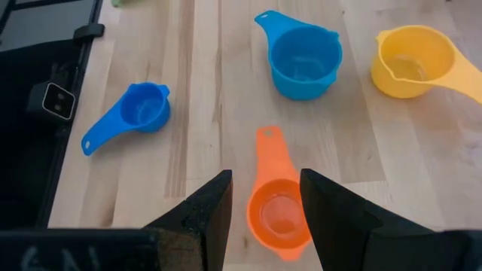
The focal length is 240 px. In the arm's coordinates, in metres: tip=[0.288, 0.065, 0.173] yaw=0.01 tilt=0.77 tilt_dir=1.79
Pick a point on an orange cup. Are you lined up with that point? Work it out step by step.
Orange cup: at (277, 205)
Where the gripper would land, going straight down: (283, 213)
Gap right in the picture ≈ -0.006 m
Gap up in the picture ≈ 0.009 m
Picture right, in the arm's axes = (cos(yaw), sin(yaw)) = (cos(0.01), sin(0.01)) = (1.000, 0.010)
Picture up, in the arm's axes = (-sin(yaw), cos(yaw)) = (-0.010, 1.000)
Move = gap right * picture right + gap up * picture up = -0.006 * (1.000, 0.010) + 0.009 * (-0.010, 1.000) = (-0.006, 0.009) m
Target = tip + move = (0.288, 0.065) + (-0.006, 0.009) = (0.282, 0.074) m
Length of the move = sqrt((-0.006)^2 + 0.009^2) = 0.011 m
Lined up (within 0.02 m)? 0.011 < 0.02, so yes
